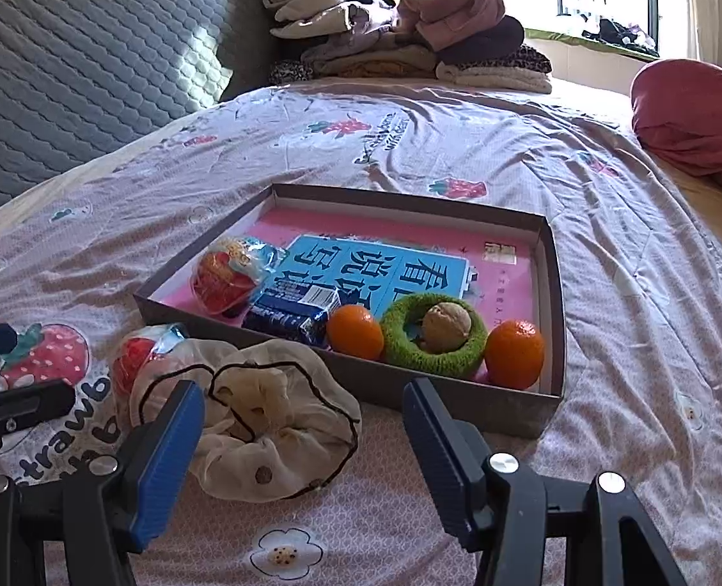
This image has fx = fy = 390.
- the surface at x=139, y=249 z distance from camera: 14.4 inches
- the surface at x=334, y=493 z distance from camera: 7.2 inches
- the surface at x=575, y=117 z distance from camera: 27.2 inches
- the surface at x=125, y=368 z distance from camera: 7.4 inches
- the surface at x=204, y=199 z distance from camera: 18.4 inches
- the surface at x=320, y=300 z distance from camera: 10.3 inches
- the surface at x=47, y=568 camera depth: 4.8 inches
